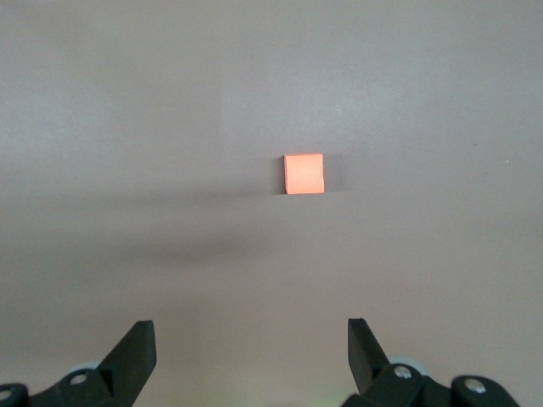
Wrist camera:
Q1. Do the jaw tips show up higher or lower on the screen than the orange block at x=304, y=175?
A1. lower

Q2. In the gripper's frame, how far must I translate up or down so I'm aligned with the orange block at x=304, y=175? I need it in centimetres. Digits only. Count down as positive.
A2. -6.4

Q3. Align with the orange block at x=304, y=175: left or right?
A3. right

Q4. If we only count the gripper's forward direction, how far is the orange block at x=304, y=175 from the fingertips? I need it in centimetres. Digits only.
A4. 40.0

